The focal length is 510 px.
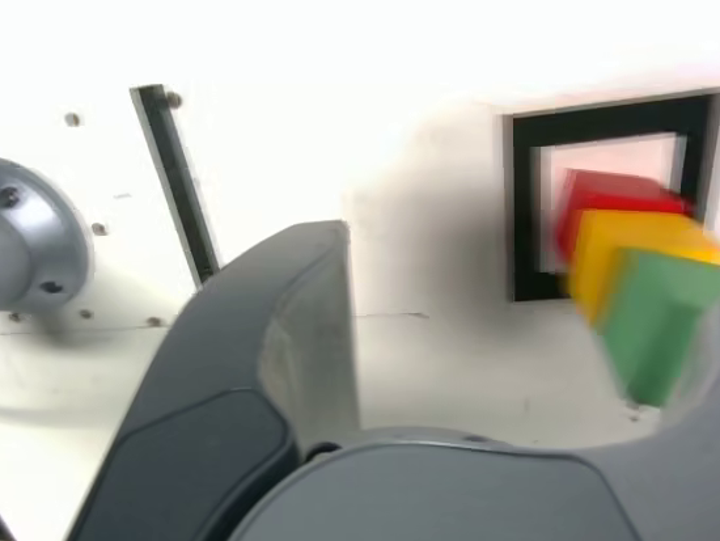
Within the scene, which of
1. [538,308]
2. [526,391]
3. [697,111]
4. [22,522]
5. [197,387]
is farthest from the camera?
[22,522]

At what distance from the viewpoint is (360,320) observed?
1.040ft

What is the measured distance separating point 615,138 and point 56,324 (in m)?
0.366

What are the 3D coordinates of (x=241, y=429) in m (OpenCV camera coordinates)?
(-0.016, 0.022, 0.069)

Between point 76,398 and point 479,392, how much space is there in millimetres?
300

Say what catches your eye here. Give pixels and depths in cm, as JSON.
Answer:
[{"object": "green cube", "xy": [660, 326], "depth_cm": 16.0}]

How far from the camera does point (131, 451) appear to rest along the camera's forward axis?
68 millimetres

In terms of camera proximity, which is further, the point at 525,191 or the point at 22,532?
the point at 22,532

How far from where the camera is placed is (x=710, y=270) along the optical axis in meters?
0.167

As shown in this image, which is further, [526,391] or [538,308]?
[526,391]

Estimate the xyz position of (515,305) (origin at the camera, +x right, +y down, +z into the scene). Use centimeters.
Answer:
(9.0, 2.1, 29.9)

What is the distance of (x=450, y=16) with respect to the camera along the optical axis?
236 mm

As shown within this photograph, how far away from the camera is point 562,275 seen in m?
0.287

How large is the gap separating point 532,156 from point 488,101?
3.6 cm

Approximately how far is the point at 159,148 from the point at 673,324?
0.256 meters

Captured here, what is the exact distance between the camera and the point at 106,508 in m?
0.061

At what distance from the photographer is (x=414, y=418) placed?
1.141ft

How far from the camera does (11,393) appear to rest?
0.389 metres
